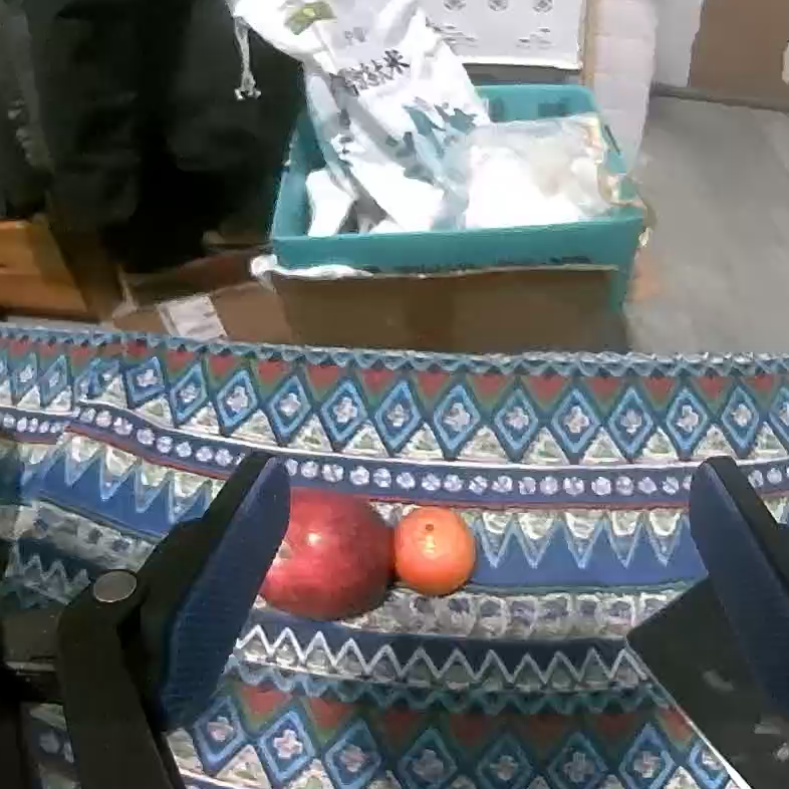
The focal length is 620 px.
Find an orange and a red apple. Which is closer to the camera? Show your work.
Orange: pixel (435, 550), depth: about 28.8 cm
Red apple: pixel (326, 555), depth: about 26.1 cm
Depths: 26.1 < 28.8
Answer: red apple
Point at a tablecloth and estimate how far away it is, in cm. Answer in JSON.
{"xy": [515, 779], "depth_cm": 23.2}
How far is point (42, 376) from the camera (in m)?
0.384
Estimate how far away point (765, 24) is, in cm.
143.5
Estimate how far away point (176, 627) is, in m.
0.065
